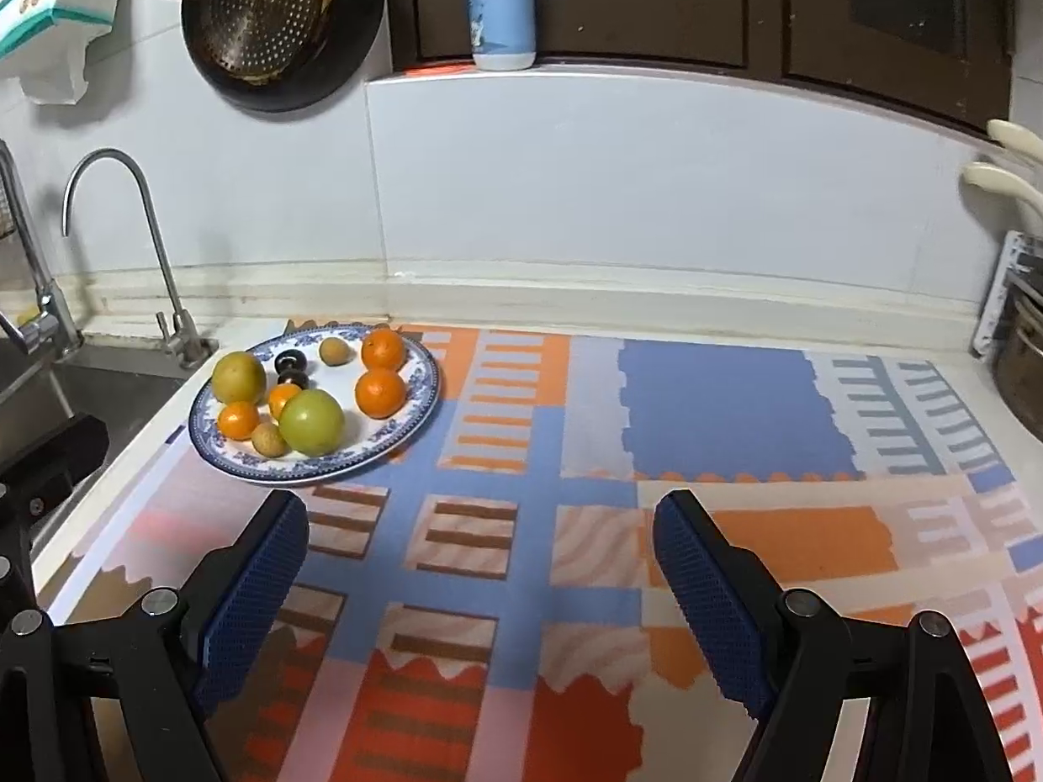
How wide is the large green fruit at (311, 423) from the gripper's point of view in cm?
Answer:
4.8
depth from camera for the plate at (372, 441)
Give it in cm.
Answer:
36.7
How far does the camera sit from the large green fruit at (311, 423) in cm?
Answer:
34.8
